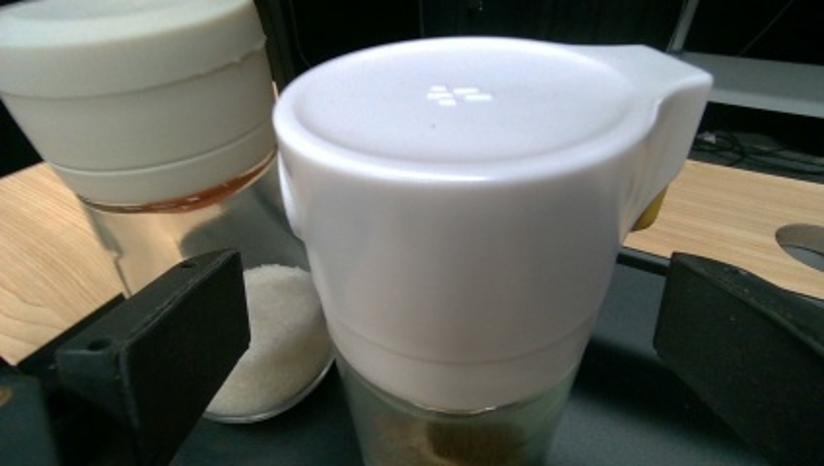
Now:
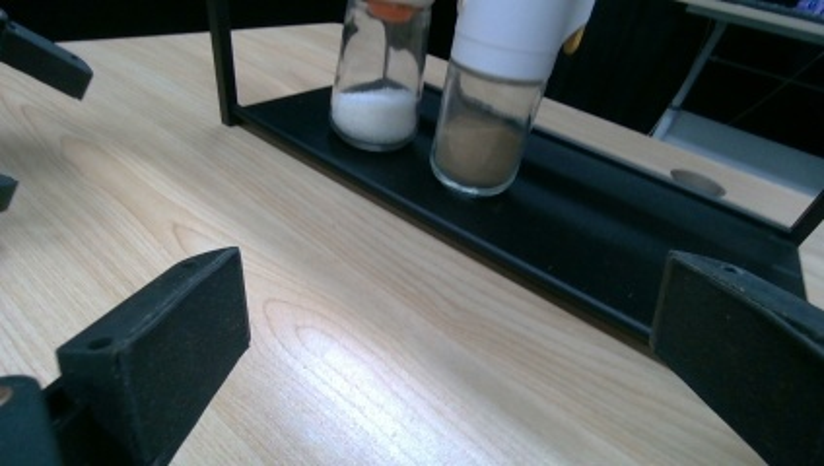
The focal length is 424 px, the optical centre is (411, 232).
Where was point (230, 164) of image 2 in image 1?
out of view
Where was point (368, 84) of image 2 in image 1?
hidden
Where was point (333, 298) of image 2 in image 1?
out of view
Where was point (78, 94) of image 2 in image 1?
out of view
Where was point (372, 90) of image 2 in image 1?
hidden
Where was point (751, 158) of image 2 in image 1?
[776, 88]
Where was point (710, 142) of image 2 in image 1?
[724, 81]
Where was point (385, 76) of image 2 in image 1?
hidden
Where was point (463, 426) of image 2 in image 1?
out of view
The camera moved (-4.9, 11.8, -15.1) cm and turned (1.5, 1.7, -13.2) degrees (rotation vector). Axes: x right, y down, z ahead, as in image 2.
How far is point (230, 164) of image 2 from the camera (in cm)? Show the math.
In image 1: out of view, so can't triangulate
Estimated depth ≈ 28.3 cm
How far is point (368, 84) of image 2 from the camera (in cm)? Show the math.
In image 1: hidden, so can't triangulate
Estimated depth ≈ 27.8 cm
